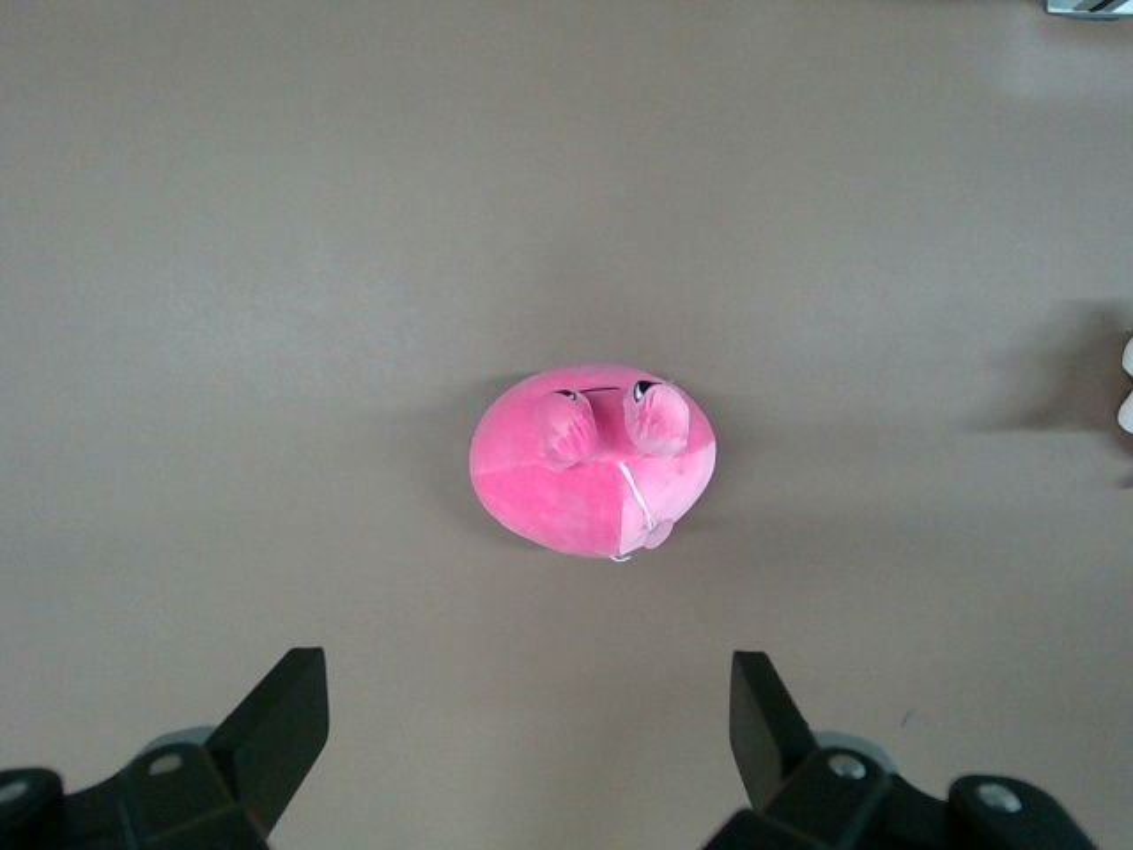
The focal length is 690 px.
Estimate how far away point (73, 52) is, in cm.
56.2
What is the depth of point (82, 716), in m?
0.610
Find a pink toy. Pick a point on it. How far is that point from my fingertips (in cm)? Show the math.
Where the fingertips would meet: pixel (529, 692), depth ≈ 16.4 cm
Pink toy: pixel (592, 459), depth ≈ 46.3 cm
Forward = object depth − fingertip depth = 46.3 − 16.4 = 29.9 cm
Right of the fingertips ≈ 2.4 cm
Down from the fingertips ≈ -4.4 cm
Total distance = √(forward² + right² + down²) = √(29.9² + 2.4² + (-4.4)²) = 30.3 cm
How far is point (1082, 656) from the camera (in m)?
0.649
